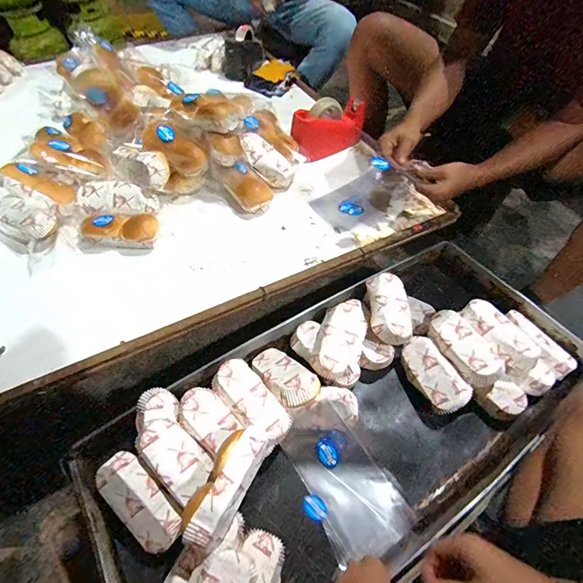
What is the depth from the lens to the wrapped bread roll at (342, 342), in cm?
62.0
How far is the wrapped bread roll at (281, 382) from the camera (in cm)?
58.3
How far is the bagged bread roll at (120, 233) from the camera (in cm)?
65.9
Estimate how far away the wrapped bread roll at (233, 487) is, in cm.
43.7
